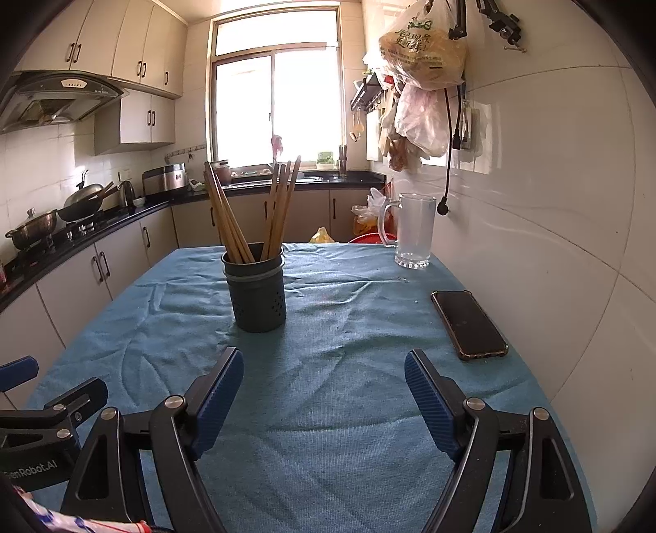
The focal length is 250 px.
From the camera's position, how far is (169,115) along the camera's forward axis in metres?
1.506

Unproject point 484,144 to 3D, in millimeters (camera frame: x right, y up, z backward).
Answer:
(384, 334, -445)

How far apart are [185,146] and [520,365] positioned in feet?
8.131

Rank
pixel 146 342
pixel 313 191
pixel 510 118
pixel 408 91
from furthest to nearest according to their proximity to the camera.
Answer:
1. pixel 313 191
2. pixel 408 91
3. pixel 510 118
4. pixel 146 342

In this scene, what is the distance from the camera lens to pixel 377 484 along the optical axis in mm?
151

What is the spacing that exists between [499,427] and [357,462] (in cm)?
15.9

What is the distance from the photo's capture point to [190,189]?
176.8 cm

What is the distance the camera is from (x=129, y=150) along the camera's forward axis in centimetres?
135.7

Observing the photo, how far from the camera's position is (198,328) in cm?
33.4

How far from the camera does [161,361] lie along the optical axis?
0.267 meters

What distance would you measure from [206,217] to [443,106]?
1.495 metres

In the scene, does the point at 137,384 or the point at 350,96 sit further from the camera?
the point at 350,96

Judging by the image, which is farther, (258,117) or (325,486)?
(258,117)

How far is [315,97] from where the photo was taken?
1.681m

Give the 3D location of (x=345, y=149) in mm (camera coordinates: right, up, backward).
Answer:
(162, 1028, -1741)

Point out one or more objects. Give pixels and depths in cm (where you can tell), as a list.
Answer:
- glass mug (412, 232)
- dark phone (468, 324): 32.0 cm
- blue tablecloth (328, 369): 27.4 cm

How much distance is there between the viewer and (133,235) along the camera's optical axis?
3.580ft

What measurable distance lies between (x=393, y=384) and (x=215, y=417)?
0.217 m
